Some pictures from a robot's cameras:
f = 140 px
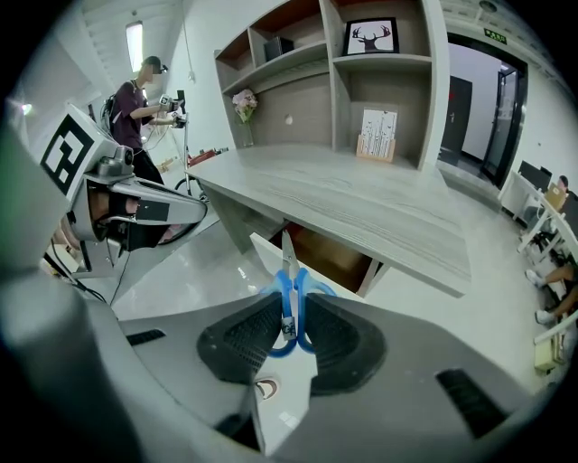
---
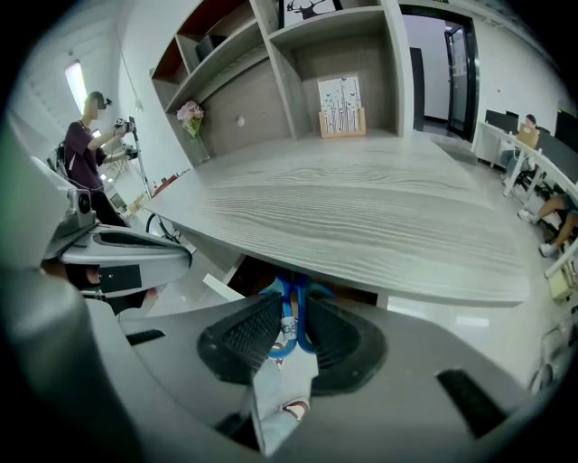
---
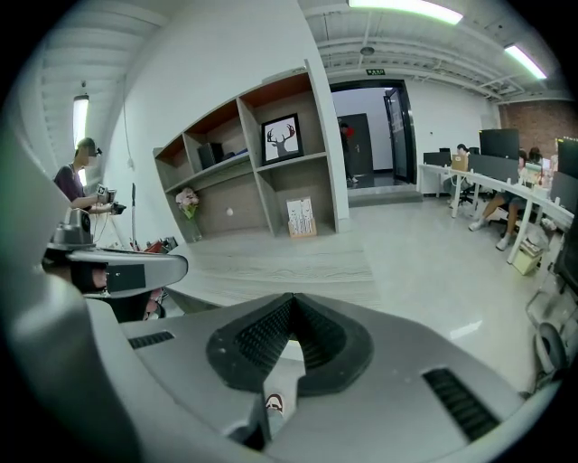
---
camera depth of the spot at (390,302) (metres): 0.78
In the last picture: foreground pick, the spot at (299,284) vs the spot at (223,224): spot at (299,284)
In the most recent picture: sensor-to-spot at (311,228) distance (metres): 0.51
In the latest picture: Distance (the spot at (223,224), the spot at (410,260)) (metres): 1.60
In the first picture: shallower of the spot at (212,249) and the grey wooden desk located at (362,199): grey wooden desk located at (362,199)
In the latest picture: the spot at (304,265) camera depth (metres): 0.37
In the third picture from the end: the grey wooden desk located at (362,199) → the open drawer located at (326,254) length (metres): 0.14
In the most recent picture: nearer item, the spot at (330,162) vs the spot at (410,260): spot at (330,162)
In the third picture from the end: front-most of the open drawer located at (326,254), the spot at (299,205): spot at (299,205)
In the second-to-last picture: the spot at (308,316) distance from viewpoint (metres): 0.10
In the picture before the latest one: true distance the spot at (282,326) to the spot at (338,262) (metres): 0.08
